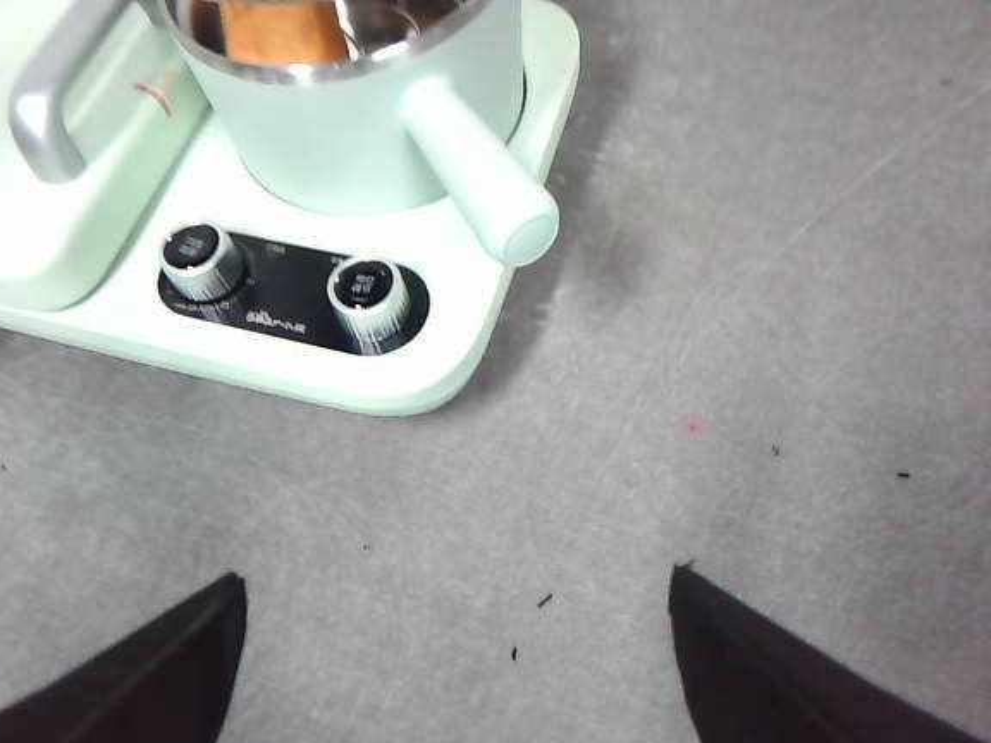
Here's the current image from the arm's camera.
Gust hitting the orange-brown potato seen at <277, 26> on its outward-facing side: would it move left or right in the photo? -> right
After a vertical cut through the gripper's center, which piece, left or right, should I keep to hold on to the orange-brown potato seen at <277, 26>? -> left
